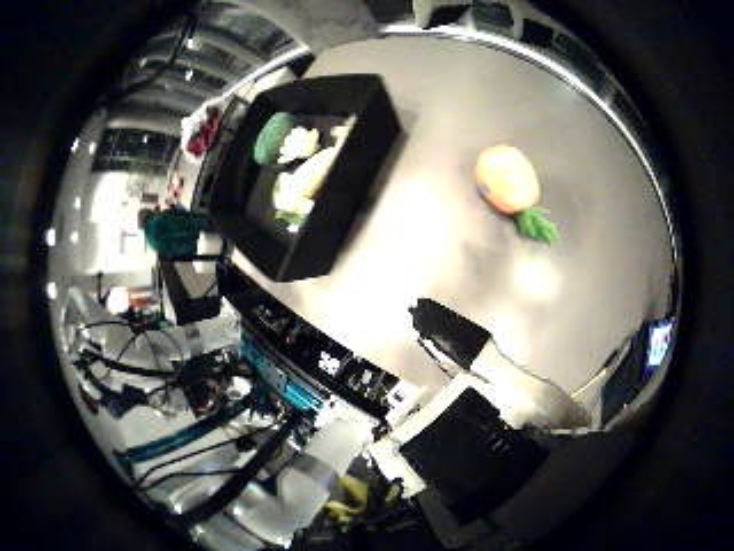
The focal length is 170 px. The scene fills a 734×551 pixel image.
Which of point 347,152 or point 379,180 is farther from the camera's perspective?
point 379,180

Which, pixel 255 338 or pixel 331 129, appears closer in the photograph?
pixel 331 129

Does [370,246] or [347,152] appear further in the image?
[370,246]

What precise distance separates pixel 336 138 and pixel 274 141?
0.151 m

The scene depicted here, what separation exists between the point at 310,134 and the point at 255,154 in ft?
0.482

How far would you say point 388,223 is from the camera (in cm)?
32.2

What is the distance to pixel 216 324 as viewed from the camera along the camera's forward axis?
0.410 metres

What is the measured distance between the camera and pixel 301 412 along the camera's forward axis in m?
0.378

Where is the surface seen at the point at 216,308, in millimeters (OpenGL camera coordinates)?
(-637, -160, -588)

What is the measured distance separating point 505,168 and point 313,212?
27.7 centimetres

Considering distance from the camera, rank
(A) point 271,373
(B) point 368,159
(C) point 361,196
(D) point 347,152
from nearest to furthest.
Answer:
(D) point 347,152, (B) point 368,159, (C) point 361,196, (A) point 271,373

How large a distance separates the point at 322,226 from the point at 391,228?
0.130 m

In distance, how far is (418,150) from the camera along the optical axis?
286mm

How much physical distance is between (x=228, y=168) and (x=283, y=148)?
194 mm

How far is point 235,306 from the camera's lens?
0.470 meters

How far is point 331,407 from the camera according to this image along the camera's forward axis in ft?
1.075

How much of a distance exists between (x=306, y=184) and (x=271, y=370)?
0.480 meters

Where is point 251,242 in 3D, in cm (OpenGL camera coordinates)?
(-26.1, 6.8, -35.0)

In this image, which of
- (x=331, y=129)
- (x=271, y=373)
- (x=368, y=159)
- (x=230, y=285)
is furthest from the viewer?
(x=230, y=285)

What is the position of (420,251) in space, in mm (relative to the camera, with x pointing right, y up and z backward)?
(101, 36, -302)

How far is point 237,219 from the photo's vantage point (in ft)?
1.415

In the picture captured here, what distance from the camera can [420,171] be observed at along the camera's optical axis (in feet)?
0.949

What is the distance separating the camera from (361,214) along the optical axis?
0.342m
